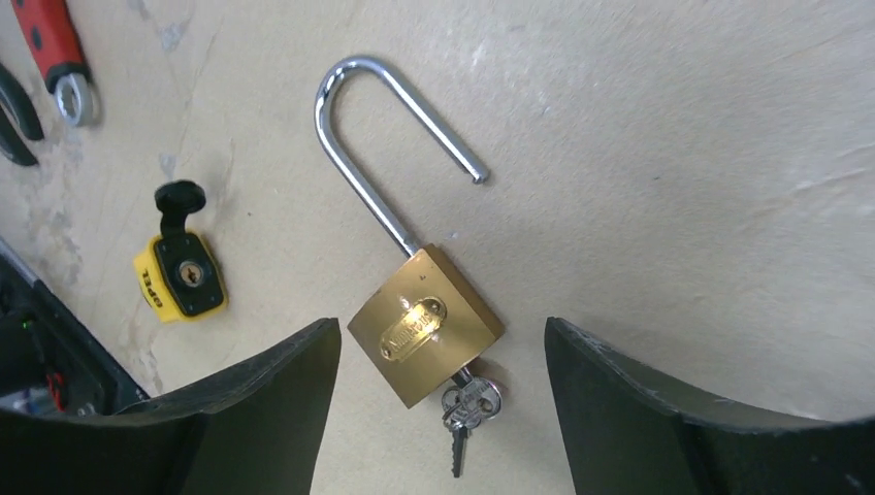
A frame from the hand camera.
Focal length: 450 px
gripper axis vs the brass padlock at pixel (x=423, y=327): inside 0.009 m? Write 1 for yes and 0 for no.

0

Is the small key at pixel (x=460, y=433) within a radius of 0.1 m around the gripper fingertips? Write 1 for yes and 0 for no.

1

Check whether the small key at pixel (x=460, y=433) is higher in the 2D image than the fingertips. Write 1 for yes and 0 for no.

0.

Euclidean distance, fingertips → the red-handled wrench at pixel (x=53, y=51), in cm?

30.2 cm.

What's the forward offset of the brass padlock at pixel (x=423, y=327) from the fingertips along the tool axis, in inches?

0.6 in.

